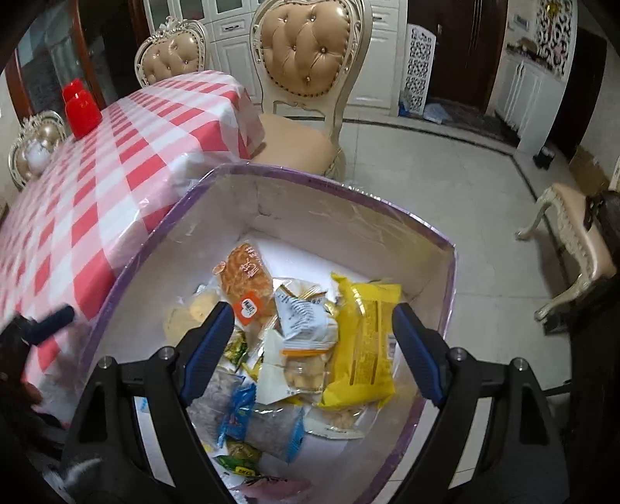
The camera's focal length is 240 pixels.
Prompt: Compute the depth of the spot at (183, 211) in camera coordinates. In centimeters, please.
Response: 22.8

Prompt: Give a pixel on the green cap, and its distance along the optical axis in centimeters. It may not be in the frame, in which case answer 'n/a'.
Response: n/a

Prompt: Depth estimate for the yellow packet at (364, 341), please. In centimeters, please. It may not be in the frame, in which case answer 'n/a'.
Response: 18.8

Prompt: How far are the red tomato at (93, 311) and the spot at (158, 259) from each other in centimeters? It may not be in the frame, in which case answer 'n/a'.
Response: n/a

